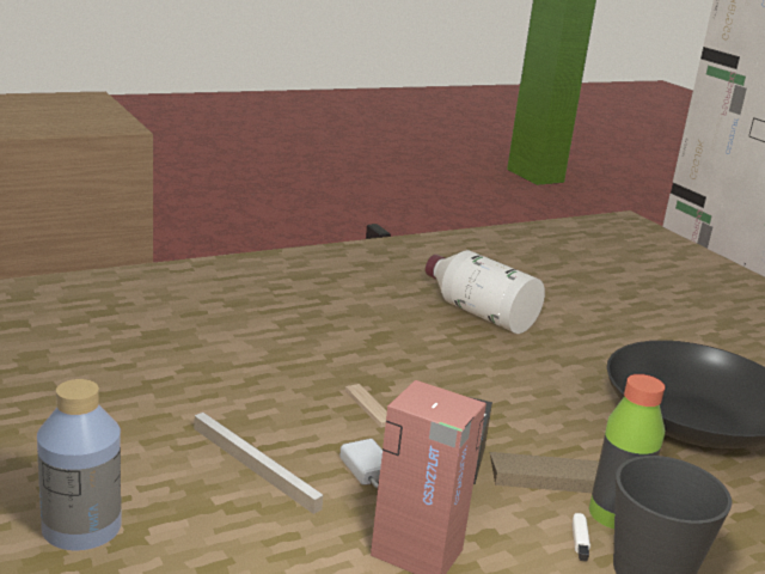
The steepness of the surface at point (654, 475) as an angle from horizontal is 80°.
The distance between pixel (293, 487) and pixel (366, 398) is 17.8 centimetres.
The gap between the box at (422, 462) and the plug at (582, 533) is 9.3 centimetres.
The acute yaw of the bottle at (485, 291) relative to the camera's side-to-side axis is 44°.
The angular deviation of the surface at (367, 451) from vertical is 90°.
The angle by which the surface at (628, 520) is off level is 81°.
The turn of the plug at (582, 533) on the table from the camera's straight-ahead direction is 3°.
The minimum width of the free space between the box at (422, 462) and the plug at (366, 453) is 4.2 centimetres.
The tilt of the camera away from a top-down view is 66°.
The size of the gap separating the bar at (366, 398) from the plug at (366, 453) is 4.6 centimetres.
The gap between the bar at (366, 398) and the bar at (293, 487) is 13.3 centimetres.
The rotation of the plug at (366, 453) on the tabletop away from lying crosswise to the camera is 62°.
